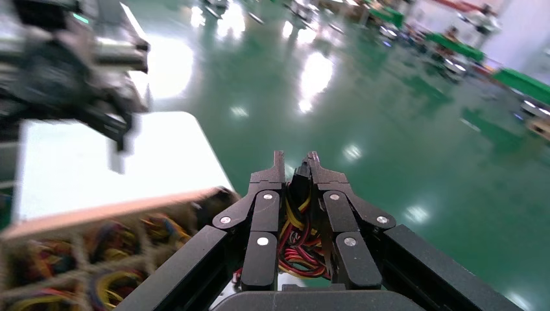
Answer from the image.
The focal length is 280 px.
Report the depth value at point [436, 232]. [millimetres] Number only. 2110
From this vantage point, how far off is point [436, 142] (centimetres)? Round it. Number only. 308
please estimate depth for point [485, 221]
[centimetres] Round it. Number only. 233
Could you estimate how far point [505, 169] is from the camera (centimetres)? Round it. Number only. 303
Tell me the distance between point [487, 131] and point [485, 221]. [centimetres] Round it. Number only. 182
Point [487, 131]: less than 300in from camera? yes
